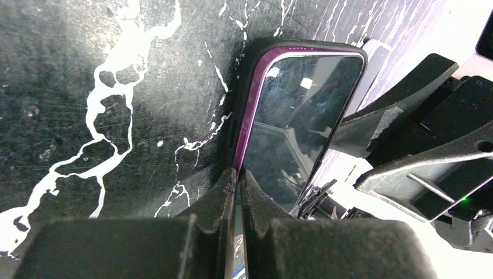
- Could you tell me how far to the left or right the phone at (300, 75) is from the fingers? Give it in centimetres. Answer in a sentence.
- The lateral move that lines the hand up with the phone at (300, 75) is 3.1 cm right.
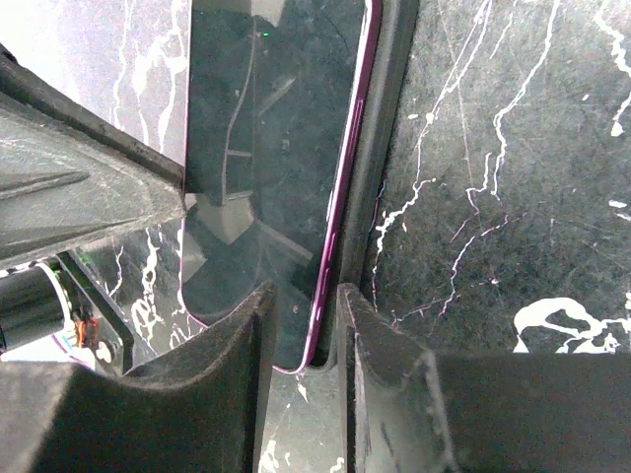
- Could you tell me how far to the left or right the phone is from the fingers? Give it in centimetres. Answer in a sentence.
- The lateral move that lines the hand up with the phone is 0.6 cm left.
